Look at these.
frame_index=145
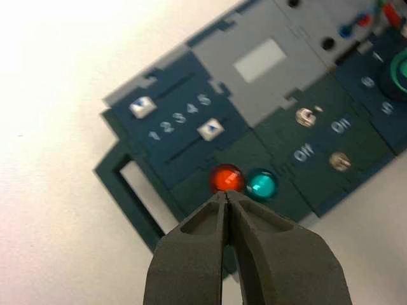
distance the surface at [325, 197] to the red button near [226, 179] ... 9.9 centimeters
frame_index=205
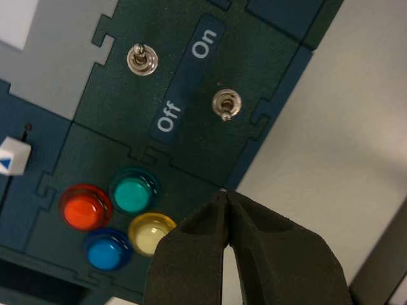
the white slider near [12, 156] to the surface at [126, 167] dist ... 6.2 centimeters
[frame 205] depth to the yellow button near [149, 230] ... 17.9 centimeters
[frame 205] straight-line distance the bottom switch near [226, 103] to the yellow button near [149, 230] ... 9.5 centimeters
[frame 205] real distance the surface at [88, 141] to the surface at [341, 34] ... 22.5 centimeters
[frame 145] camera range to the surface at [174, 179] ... 26.5 centimeters
